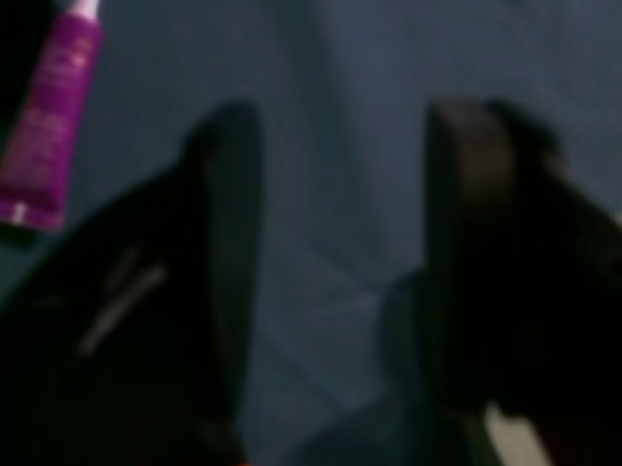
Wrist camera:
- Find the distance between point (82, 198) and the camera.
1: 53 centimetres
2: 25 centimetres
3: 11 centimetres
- 2
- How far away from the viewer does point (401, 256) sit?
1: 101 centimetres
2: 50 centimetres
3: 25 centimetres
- 3
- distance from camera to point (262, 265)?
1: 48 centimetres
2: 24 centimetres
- 2
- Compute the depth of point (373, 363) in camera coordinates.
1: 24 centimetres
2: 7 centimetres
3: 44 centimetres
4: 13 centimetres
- 1
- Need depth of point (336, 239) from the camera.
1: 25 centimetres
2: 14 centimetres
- 1
